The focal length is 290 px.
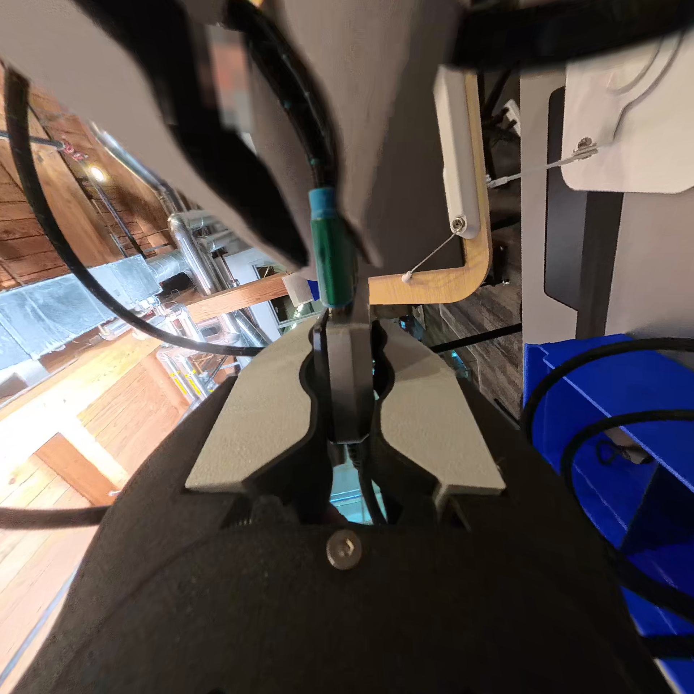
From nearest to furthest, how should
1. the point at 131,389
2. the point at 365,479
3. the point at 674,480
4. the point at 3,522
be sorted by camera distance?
1. the point at 365,479
2. the point at 3,522
3. the point at 674,480
4. the point at 131,389

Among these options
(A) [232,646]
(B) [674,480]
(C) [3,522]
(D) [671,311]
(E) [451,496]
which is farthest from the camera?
(D) [671,311]

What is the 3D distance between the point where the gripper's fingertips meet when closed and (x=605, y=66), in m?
0.353

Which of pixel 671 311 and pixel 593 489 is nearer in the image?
pixel 671 311

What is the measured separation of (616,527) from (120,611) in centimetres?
49.4

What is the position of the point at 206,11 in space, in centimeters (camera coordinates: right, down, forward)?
(-2.8, -6.6, 5.8)

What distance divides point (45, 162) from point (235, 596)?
11.544ft

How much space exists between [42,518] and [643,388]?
430mm

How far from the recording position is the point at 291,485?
0.069m

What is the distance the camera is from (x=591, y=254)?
0.346 meters

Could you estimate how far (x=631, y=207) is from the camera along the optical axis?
0.926 feet

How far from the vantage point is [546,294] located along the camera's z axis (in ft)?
1.486

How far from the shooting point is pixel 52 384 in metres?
1.736

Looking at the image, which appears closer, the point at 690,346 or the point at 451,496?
the point at 451,496

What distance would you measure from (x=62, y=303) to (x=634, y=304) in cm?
226.3

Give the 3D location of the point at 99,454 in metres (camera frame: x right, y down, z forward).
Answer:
(-1.776, 0.776, 2.093)

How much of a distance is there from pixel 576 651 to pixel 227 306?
299.9 centimetres

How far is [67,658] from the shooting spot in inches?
1.61

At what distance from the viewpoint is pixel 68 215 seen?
2.417 metres

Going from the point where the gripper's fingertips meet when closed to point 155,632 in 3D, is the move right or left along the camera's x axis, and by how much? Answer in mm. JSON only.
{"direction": "left", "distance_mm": 27}

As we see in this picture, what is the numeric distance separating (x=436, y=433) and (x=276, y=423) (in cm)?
4.1

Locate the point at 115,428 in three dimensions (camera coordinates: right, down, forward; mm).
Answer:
(-2062, 729, 2594)

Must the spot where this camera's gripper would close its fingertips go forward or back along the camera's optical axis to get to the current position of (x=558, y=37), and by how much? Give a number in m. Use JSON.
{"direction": "back", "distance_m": 0.092}

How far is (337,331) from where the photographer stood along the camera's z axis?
0.085m

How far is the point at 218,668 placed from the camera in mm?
38

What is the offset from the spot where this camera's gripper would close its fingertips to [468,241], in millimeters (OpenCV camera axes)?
(110, -85, 121)

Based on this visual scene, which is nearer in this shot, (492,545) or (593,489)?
(492,545)
